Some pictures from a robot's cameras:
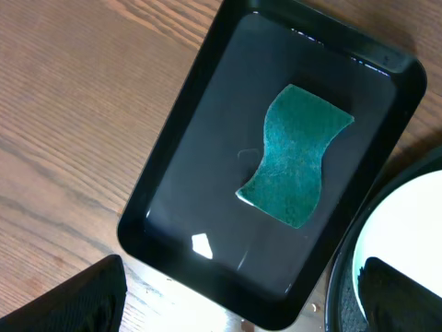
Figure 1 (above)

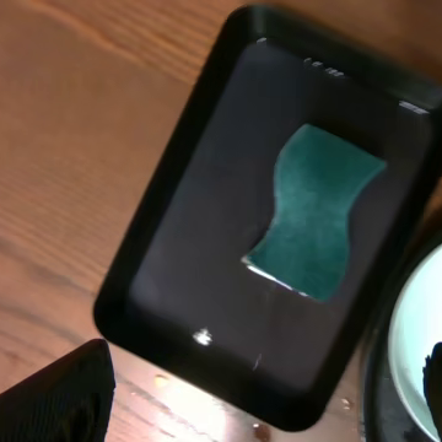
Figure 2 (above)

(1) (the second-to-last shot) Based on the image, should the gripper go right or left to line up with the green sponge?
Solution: right
